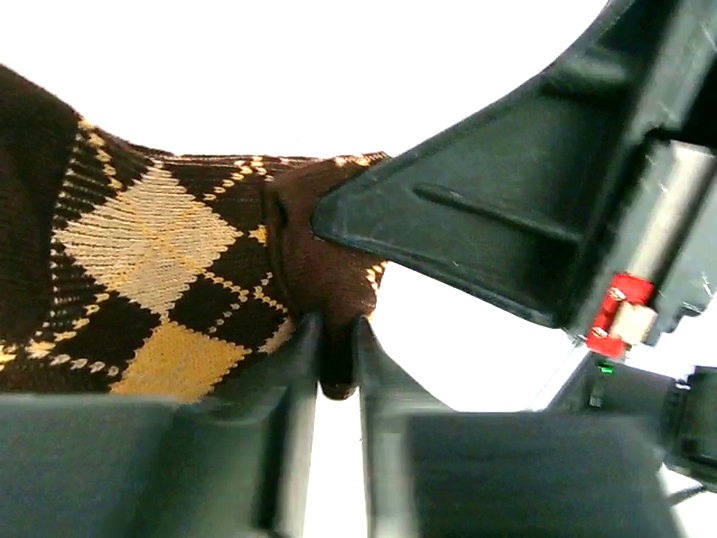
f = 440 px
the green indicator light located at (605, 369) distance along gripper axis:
94 mm
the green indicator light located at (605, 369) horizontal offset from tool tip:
218 mm right
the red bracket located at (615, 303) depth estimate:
98 mm
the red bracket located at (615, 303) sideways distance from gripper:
64 mm right
